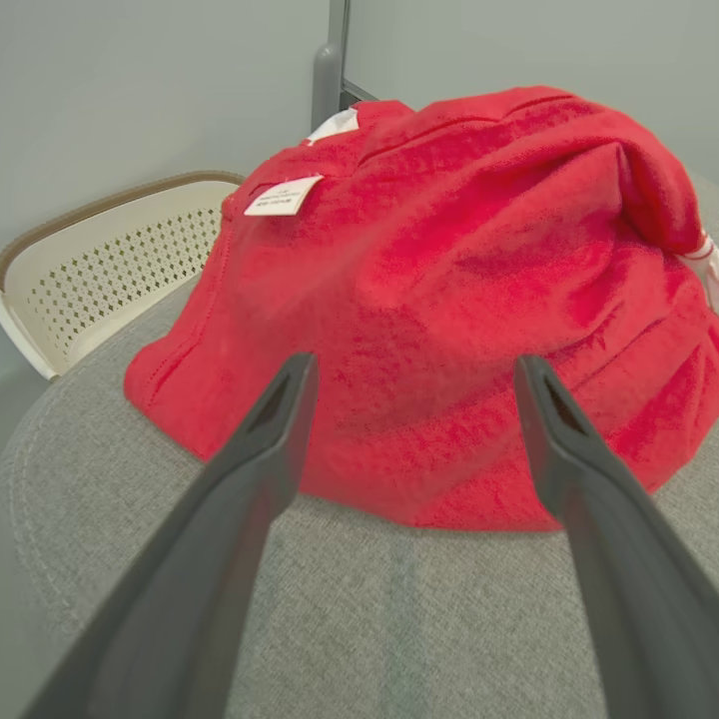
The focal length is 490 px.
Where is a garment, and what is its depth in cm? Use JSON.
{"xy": [488, 233], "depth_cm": 13.8}
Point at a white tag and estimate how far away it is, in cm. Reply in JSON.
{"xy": [280, 201], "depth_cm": 20.8}
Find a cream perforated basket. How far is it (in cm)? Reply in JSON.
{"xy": [93, 266], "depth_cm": 54.6}
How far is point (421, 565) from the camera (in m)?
0.180
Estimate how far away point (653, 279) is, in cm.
17.2
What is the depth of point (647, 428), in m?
0.181
